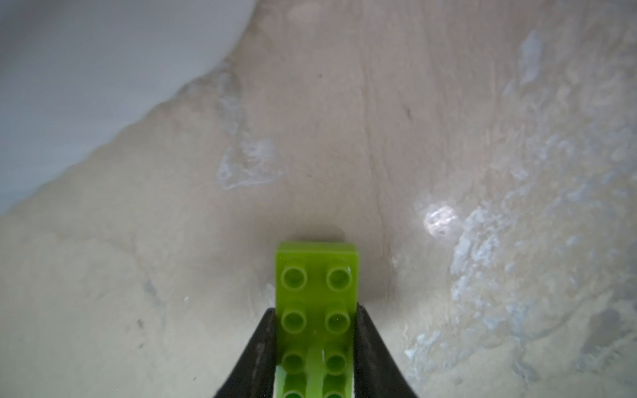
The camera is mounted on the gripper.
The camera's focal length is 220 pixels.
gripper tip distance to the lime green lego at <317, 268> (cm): 2.7
